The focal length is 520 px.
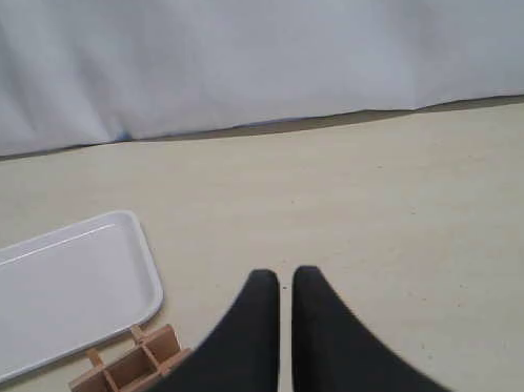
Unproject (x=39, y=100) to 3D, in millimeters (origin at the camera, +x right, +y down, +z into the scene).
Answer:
(-306, -132, 716)

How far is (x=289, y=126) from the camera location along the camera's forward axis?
695 mm

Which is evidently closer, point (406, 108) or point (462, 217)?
point (462, 217)

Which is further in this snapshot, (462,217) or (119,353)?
(462,217)

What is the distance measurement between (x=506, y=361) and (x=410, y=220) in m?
0.163

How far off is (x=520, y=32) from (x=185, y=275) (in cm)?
45.7

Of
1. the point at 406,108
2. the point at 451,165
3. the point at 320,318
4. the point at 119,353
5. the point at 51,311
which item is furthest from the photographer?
the point at 406,108

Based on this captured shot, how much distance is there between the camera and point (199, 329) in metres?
0.402

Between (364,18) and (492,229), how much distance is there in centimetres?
29.0

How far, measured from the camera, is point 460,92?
63.1 centimetres

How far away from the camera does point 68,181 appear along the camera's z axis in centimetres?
67.4

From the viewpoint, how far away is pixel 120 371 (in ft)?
1.194

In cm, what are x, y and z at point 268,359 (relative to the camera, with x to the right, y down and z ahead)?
(0.1, 2.5, 7.9)

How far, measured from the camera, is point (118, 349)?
40.1 centimetres

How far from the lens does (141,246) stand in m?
0.501

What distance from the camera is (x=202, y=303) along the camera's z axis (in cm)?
42.5

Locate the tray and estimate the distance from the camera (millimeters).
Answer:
[34,290], 484 millimeters

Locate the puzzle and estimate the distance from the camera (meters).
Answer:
[125,370], 0.367 meters

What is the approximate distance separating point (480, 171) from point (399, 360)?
48.9 centimetres
